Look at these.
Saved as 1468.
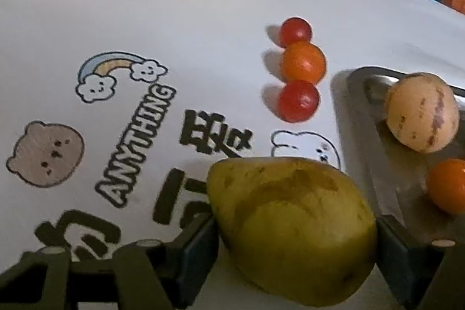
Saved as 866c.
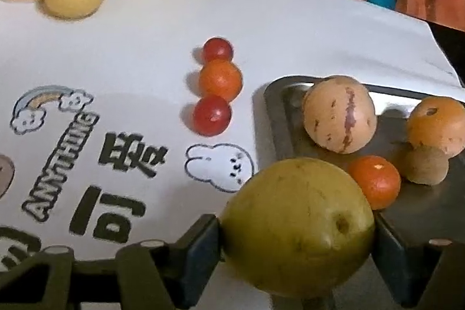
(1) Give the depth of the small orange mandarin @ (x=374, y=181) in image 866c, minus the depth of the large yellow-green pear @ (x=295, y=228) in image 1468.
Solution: 10.7 cm
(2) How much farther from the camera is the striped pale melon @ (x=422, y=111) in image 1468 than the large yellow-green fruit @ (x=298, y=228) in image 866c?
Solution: 12.6 cm
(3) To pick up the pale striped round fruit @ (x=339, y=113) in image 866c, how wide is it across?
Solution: Roughly 4.6 cm
